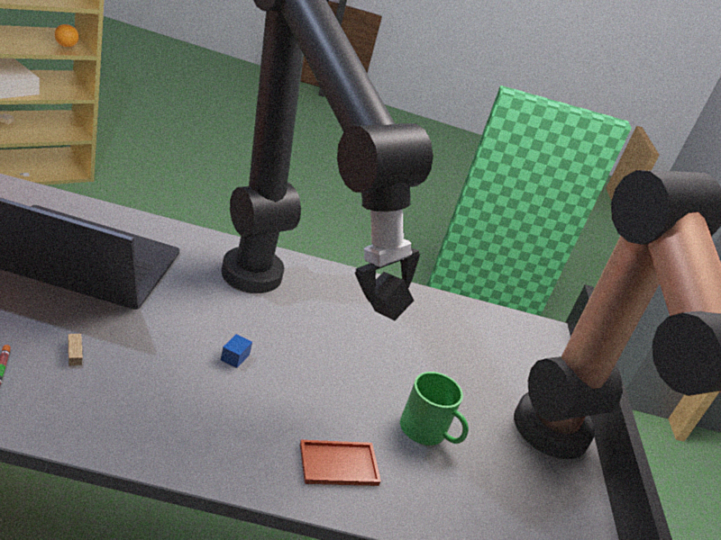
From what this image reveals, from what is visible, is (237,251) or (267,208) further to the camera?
(237,251)

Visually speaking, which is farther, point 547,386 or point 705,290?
point 547,386

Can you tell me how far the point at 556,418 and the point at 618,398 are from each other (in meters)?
0.117

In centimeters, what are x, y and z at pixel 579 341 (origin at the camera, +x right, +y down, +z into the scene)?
(35.4, 11.6, 118.8)

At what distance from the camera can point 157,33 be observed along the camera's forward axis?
452.1cm

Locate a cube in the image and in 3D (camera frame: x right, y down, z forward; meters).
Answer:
(391, 296), at (0.047, 0.040, 1.106)

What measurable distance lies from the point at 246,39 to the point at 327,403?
3655mm

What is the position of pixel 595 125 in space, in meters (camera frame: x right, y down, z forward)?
(0.731, -0.450, 2.292)

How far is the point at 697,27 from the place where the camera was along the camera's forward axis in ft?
12.949

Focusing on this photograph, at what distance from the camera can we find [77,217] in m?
1.475

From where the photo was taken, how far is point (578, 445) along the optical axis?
1252 mm

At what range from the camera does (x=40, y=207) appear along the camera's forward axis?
147.1cm

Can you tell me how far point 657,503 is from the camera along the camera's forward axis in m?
1.089

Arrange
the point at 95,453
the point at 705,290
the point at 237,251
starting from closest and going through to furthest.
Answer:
1. the point at 705,290
2. the point at 95,453
3. the point at 237,251

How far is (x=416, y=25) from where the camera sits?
4219mm

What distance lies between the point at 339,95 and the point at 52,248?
54.7 cm

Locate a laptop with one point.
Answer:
(81, 254)

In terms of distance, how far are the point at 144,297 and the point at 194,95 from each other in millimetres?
2789

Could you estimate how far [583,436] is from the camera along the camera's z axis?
4.174 feet
